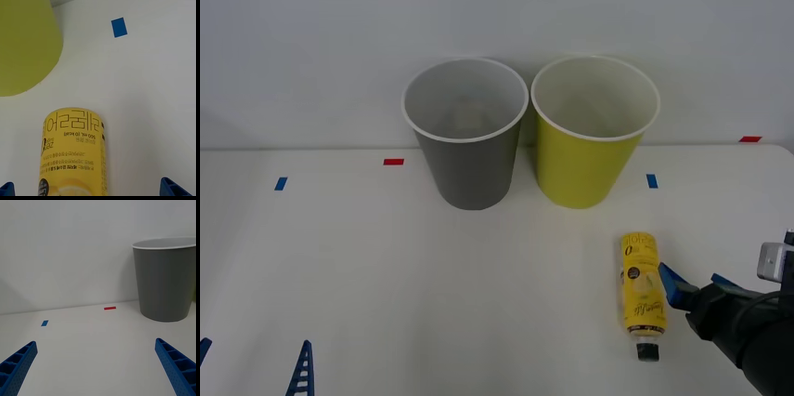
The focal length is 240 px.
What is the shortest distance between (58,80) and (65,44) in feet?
0.224

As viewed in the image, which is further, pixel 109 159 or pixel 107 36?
pixel 107 36

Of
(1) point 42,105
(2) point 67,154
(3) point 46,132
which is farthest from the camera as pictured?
(1) point 42,105

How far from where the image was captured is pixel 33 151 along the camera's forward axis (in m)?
0.289

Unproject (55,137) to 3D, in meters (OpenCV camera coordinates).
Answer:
(-0.039, 0.036, 0.217)

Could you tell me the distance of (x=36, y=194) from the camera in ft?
0.846

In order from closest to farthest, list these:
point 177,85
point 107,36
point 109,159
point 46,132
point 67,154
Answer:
point 67,154 → point 46,132 → point 109,159 → point 177,85 → point 107,36

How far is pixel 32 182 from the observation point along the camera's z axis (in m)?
0.267

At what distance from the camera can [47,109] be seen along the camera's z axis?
1.047 ft

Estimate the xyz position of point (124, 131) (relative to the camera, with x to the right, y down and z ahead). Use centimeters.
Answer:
(3.0, 3.8, 27.5)

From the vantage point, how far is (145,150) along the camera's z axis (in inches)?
10.12

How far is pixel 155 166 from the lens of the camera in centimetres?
24.5

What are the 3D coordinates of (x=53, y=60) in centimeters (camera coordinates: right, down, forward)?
(-6.5, -5.3, 35.2)

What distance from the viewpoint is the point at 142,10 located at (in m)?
0.377

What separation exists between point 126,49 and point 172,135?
0.142m

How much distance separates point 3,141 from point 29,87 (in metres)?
0.085

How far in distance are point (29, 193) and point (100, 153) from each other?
0.344 ft

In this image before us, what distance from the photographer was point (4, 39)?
0.878 feet

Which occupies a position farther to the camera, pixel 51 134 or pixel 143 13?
pixel 143 13

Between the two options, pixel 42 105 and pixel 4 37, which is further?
pixel 42 105

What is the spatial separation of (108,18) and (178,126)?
209 mm

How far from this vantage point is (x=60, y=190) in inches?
7.45

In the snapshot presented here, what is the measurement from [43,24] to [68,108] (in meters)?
0.136
